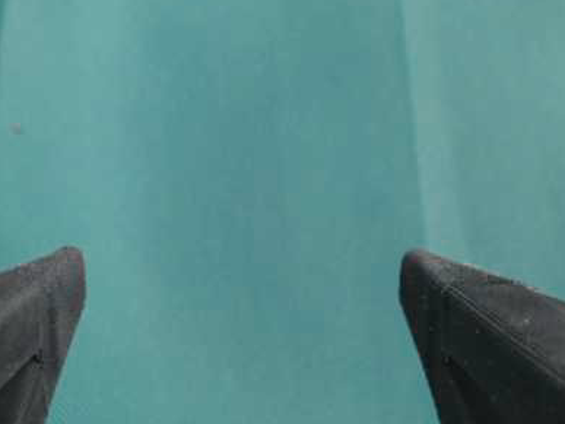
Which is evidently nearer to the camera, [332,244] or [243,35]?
[332,244]

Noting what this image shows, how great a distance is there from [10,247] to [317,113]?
0.354ft

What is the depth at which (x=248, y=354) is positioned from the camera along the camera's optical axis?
10.85 inches

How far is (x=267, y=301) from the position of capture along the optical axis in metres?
0.282

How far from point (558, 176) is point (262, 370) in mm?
116

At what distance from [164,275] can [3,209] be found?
0.180 ft

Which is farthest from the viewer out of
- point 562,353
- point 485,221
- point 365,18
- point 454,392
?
point 365,18

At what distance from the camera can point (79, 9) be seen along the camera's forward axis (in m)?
0.315

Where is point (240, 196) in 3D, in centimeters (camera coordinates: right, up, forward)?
(-1.3, 0.5, 29.5)

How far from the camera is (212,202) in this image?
293mm

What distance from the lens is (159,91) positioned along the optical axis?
0.306 meters

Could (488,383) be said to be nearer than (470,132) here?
Yes

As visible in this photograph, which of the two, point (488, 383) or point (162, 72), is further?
point (162, 72)

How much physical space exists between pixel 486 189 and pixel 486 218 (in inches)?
0.40

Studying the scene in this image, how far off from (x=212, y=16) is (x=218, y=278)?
0.094 metres

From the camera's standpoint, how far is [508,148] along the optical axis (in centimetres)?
30.9

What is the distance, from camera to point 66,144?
0.296m

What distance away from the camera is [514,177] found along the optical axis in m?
0.306

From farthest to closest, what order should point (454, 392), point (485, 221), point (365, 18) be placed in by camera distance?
point (365, 18) → point (485, 221) → point (454, 392)

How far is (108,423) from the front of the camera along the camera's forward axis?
0.264m

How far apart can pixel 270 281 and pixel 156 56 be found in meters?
0.087

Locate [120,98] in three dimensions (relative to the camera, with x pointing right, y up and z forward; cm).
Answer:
(-5.3, 3.7, 30.4)

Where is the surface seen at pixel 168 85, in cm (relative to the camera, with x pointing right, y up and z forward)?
(-3.8, 4.2, 30.7)
